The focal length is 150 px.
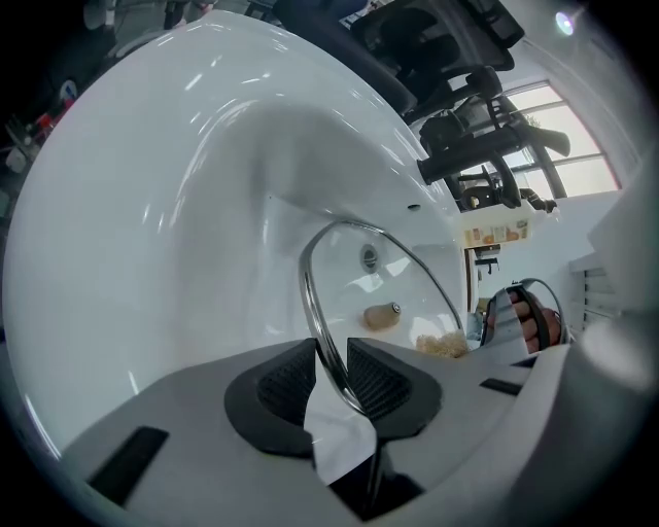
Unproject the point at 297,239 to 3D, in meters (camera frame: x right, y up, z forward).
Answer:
(-0.044, 0.030, 0.200)

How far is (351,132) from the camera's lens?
122mm

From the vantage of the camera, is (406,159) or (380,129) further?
(406,159)

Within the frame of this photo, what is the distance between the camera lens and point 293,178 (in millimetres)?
162

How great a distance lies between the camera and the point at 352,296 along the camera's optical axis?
0.256m

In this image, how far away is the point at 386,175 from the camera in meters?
0.172

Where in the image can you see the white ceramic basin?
(155,238)

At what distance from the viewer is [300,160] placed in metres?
0.142

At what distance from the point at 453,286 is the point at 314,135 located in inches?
17.74

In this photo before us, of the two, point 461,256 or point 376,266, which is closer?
point 376,266

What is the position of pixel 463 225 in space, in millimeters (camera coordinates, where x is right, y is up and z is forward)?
(369, 101, 348)

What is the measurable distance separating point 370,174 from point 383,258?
187 mm

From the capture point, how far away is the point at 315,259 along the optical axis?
0.216m

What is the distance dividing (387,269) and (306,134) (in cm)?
28.3

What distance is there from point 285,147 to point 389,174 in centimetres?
12.5

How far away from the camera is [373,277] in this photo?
0.293 meters

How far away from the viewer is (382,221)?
26.6 cm

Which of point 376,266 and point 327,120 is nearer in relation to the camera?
point 327,120
